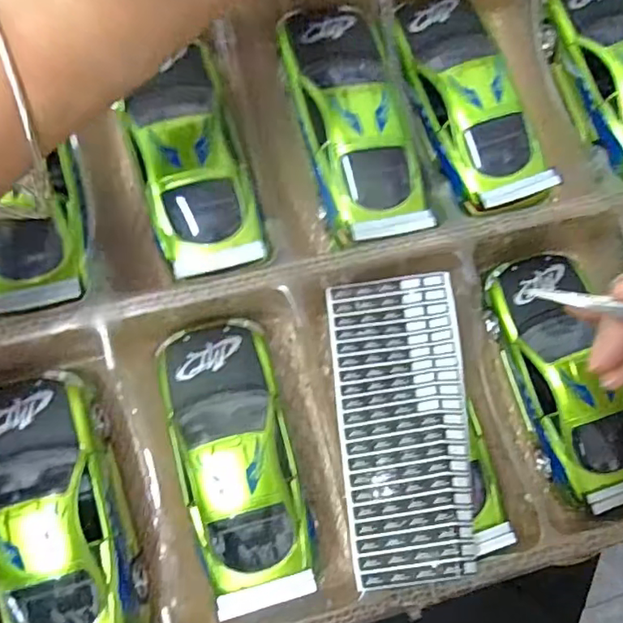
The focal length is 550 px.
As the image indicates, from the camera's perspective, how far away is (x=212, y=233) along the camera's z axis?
287mm

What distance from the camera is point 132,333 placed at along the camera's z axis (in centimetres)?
29.6

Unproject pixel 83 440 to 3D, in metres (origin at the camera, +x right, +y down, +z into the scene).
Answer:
(-0.097, 0.059, 0.251)

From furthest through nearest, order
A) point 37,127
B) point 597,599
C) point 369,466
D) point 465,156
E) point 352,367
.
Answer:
point 597,599, point 465,156, point 352,367, point 369,466, point 37,127

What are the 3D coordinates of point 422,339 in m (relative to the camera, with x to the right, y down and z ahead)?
(0.054, 0.014, 0.253)

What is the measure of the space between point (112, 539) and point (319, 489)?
0.09m

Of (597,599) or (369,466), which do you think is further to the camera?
(597,599)

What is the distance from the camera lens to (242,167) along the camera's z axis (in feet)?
0.94

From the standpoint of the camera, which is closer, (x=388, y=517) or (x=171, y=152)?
(x=388, y=517)

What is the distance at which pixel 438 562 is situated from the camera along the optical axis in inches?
7.92

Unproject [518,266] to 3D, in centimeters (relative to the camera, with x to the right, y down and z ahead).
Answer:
(10.6, -2.2, 26.9)

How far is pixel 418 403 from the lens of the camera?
23.5 centimetres

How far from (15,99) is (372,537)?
0.647 ft

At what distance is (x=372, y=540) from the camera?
0.22 metres

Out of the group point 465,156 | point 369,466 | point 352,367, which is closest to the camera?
point 369,466

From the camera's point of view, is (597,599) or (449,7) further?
(597,599)

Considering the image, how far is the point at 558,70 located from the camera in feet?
1.04

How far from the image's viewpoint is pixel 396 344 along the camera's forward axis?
255 millimetres

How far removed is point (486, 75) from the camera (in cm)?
27.8

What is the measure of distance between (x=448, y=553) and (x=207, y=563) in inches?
4.11

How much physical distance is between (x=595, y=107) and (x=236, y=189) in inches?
7.63

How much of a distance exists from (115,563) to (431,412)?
0.15m
